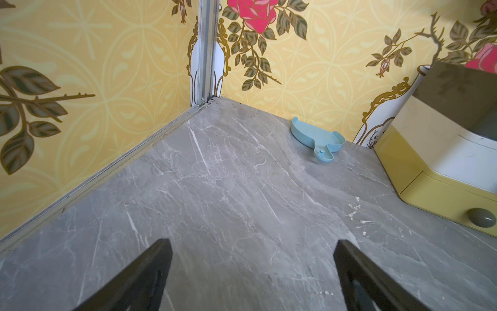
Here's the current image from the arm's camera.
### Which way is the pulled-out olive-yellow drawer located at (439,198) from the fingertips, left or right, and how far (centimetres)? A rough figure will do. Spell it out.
Right thirty-two centimetres

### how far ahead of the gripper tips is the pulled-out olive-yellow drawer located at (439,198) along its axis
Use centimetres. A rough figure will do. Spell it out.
Seventeen centimetres

